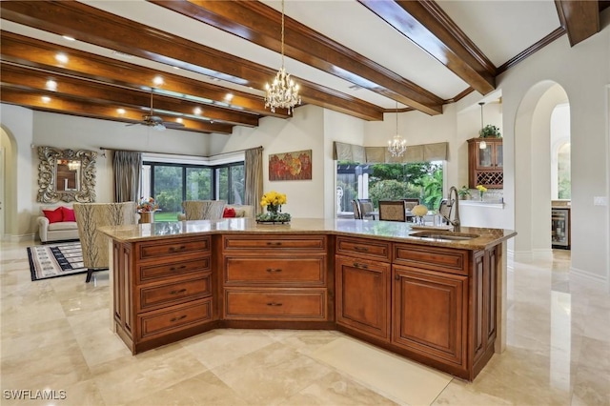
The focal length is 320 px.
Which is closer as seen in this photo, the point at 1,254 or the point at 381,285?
the point at 381,285

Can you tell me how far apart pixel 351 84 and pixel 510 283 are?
13.8 ft

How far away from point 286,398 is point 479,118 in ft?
24.7

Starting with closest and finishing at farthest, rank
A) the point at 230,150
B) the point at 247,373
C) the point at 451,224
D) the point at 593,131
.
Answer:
the point at 247,373, the point at 451,224, the point at 593,131, the point at 230,150

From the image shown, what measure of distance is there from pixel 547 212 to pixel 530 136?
1.41m

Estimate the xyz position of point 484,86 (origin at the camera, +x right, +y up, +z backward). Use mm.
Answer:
(3160, 2053, -5570)

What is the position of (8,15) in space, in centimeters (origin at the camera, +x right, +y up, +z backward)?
(-306, 193, -326)

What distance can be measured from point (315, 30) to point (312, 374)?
3.87 metres

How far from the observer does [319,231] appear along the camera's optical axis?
8.90ft

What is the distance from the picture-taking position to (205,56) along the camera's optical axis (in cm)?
459

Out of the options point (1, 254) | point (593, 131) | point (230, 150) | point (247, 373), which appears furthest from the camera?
point (230, 150)

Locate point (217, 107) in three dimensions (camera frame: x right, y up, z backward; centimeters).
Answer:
(-215, 237, -782)

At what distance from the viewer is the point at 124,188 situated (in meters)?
8.88

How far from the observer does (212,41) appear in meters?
4.32

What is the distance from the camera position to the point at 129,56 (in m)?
4.75

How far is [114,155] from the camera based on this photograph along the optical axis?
8750mm

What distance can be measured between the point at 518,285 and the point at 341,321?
2802mm

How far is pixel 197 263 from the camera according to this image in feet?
8.95

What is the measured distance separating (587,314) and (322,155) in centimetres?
512

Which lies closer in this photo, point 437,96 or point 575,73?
point 575,73

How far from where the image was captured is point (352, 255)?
2.58m

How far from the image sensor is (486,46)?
469 cm
